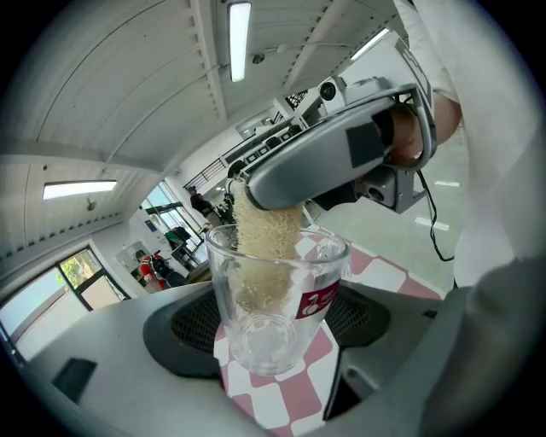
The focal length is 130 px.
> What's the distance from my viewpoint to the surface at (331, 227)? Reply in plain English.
The surface at (331, 227) lies at roughly 1.82 meters from the camera.
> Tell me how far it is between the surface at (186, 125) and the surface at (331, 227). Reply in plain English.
A straight line from the surface at (186, 125) to the surface at (331, 227) would be 3.28 meters long.
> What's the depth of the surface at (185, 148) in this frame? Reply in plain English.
From where the picture was taken, the surface at (185, 148) is about 2.41 meters away.
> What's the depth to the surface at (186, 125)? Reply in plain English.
In this image, the depth of the surface at (186, 125) is roughly 1.95 meters.
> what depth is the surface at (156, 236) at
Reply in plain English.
By my estimate, the surface at (156, 236) is 3.27 meters from the camera.
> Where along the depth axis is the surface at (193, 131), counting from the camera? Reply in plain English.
By my estimate, the surface at (193, 131) is 2.26 meters from the camera.
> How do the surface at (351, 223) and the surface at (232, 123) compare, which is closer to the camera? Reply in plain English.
When the surface at (351, 223) and the surface at (232, 123) are compared by distance to the camera, the closer is the surface at (351, 223).
